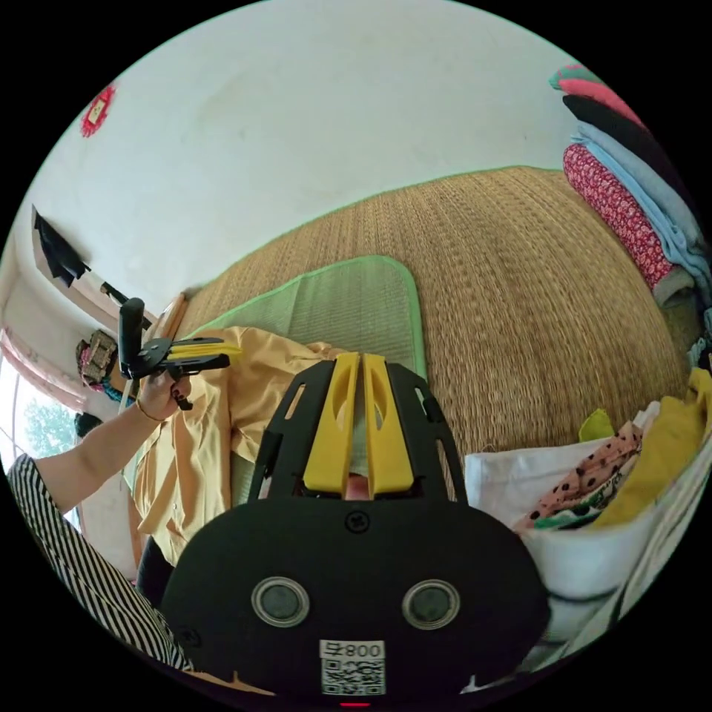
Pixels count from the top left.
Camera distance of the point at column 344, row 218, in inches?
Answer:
Roughly 23.1 inches.
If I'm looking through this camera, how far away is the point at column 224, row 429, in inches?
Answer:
Roughly 15.2 inches.
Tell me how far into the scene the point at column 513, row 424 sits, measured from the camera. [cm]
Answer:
Roughly 20.8 centimeters.
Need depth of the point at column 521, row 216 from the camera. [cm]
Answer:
Roughly 30.9 centimeters.
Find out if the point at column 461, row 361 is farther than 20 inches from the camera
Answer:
No.
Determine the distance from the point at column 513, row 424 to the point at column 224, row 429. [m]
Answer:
Roughly 0.520 meters.
